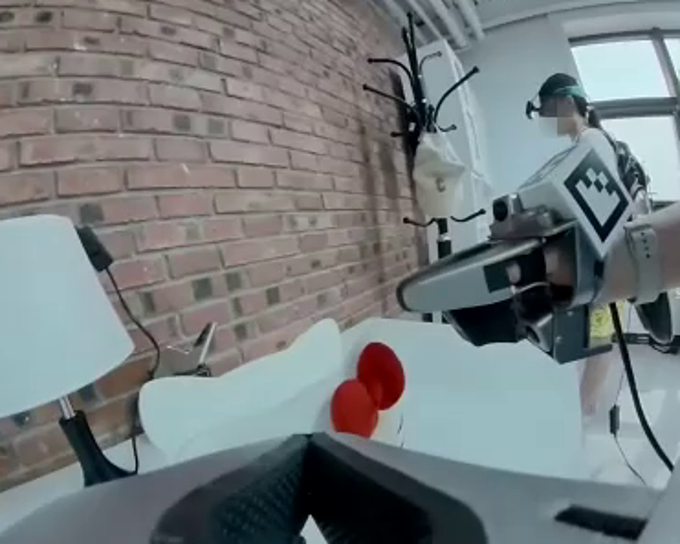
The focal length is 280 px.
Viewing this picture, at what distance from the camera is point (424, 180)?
862 mm

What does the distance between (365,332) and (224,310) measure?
1.497ft

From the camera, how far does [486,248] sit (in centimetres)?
23.0

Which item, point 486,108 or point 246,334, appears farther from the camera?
point 486,108

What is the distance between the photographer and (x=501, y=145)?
2007 mm

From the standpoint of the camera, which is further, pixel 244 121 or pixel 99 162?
pixel 244 121

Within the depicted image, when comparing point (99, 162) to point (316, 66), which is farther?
point (316, 66)

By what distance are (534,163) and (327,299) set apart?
2111mm

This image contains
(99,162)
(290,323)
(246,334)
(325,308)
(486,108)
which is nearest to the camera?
(99,162)

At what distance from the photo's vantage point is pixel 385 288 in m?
1.149

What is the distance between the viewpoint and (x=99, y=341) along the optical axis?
0.688ft

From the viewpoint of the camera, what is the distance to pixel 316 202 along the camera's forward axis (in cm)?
81.9

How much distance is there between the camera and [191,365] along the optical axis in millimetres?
388

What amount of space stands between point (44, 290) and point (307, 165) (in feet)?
2.374

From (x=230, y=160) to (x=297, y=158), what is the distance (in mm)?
229

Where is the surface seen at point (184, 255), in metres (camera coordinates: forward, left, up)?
(0.497, 0.306, 0.038)

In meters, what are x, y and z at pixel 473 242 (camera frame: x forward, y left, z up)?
(1.225, -0.608, 0.139)

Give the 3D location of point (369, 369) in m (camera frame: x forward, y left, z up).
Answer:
(0.225, -0.026, -0.082)

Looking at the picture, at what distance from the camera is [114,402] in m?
0.360

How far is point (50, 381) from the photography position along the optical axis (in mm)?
151

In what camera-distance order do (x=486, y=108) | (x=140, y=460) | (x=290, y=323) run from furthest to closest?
(x=486, y=108)
(x=290, y=323)
(x=140, y=460)

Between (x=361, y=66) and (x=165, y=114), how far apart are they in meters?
0.971

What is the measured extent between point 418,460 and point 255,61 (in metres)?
0.895
